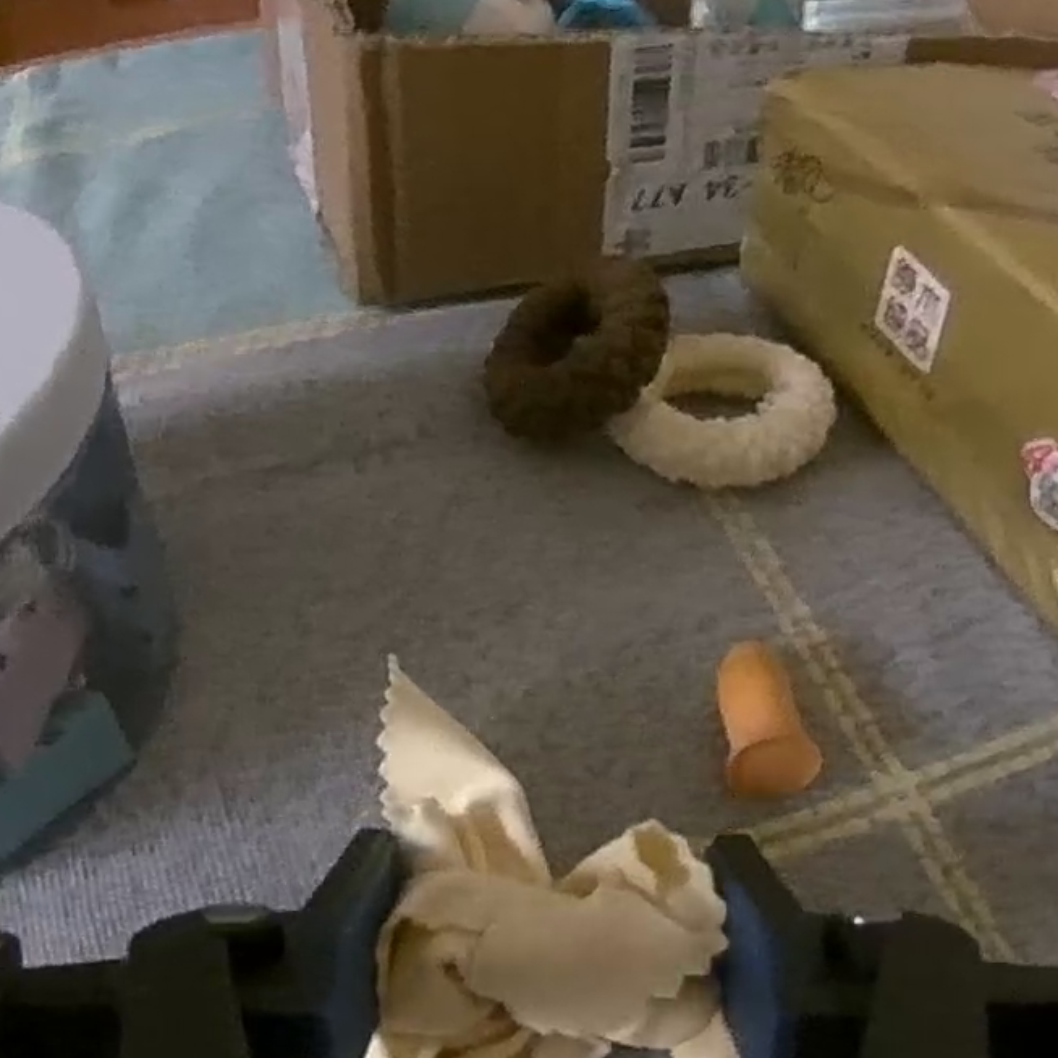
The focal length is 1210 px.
Before the grasp: does the brown scrunchie at 575,351 fit within a 50 mm grip aperture? Answer yes or no. Answer: yes
Where along the depth axis is the cream scrunchie at 754,447, counting from the camera? Answer: About 227 mm.
Who is nearer to the camera, the cream cloth at 512,973 or the brown scrunchie at 575,351? Answer: The cream cloth is nearer the lens.
How long would a straight line from the cream cloth at 512,973 to the cream scrunchie at 754,447 be? Answer: Around 130 mm, point to point.
